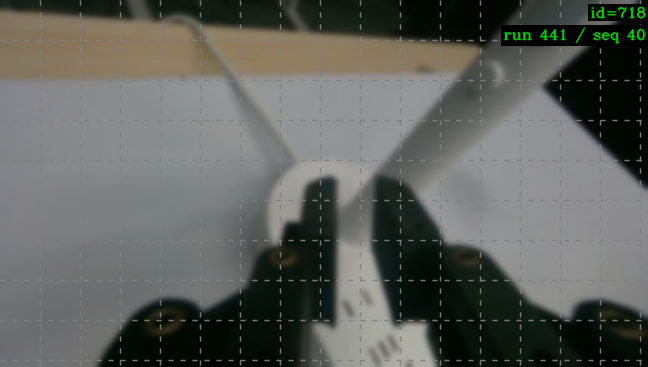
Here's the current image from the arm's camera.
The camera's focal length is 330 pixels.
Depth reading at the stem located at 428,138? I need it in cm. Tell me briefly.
Looks like 12.7 cm.

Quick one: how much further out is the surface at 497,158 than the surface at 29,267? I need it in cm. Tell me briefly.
22.2 cm more distance.

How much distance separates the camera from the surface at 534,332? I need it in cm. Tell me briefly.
5.1 cm.

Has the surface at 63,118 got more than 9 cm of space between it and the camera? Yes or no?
Yes.

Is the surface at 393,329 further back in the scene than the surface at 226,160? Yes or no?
No.

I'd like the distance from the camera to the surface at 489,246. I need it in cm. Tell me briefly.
About 27.9 cm from the camera.

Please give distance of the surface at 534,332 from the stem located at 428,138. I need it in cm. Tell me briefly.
roughly 8.7 cm

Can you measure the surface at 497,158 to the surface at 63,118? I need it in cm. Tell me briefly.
Roughly 38.7 cm in a straight line.

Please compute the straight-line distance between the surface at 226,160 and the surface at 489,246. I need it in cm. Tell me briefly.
Around 22.4 cm, point to point.

